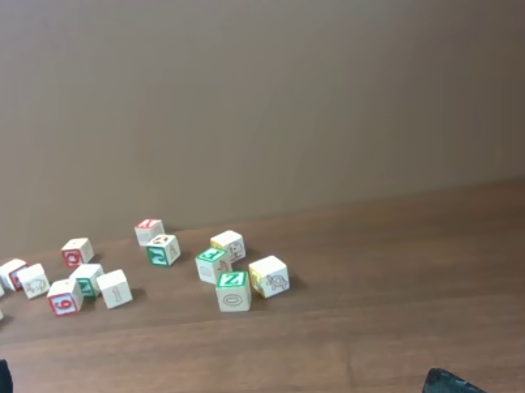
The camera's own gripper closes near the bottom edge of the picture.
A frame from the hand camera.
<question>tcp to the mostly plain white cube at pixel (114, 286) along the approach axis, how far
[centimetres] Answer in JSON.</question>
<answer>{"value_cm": 33.7}</answer>
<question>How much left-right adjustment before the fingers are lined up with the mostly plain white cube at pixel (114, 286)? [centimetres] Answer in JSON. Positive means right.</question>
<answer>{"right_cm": -11.8}</answer>
